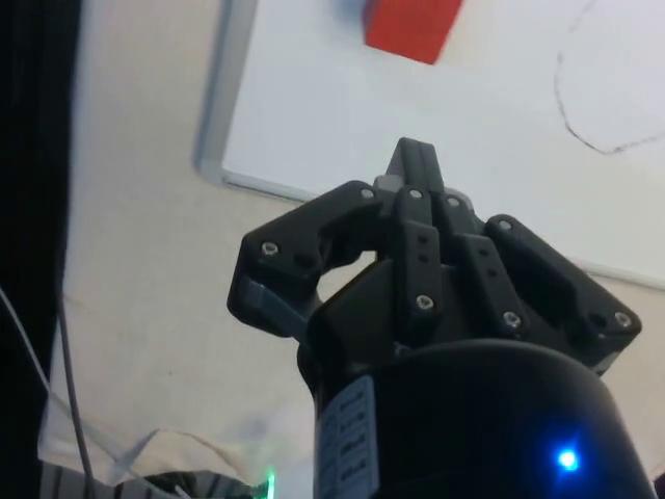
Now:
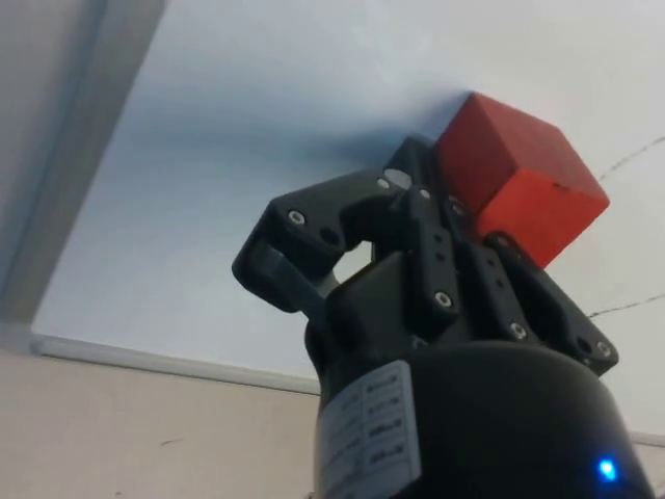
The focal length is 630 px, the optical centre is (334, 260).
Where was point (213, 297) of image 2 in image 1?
[329, 136]
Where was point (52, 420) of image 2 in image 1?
[237, 246]
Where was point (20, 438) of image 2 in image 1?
[218, 261]
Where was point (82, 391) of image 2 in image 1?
[254, 220]
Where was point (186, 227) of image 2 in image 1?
[306, 78]
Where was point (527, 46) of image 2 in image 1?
out of view
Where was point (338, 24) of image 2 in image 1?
out of view
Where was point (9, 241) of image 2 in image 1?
[209, 96]
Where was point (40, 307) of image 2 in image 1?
[227, 146]
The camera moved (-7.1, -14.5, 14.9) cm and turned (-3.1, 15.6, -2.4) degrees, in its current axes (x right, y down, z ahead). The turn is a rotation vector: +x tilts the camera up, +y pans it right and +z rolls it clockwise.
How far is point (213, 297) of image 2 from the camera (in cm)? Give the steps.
Same point in image 1: (329, 136)
Lens distortion: small
Without the rotation = (329, 136) rotated by (3.1, -15.6, 2.4) degrees = (158, 90)
Disparity in y = 90 - 297 = -207 px
Pixels from centre = 90 - 260 = -170 px
Depth = (focal length * move down - pixels from centre * move ahead) / disparity = (630 * (-14.5) - (-170) * 14.9) / (-207) = (-9135 - (-2533)) / (-207) = -6602 / (-207) = 31.9 cm
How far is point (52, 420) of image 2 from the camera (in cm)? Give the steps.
Same point in image 1: (237, 246)
Lens distortion: small
Without the rotation = (237, 246) rotated by (3.1, -15.6, 2.4) degrees = (50, 201)
Disparity in y = 201 - 420 = -219 px
Pixels from centre = 201 - 260 = -59 px
Depth = (focal length * move down - pixels from centre * move ahead) / disparity = (630 * (-14.5) - (-59) * 14.9) / (-219) = (-9135 - (-879.1)) / (-219) = -8255.9 / (-219) = 37.7 cm
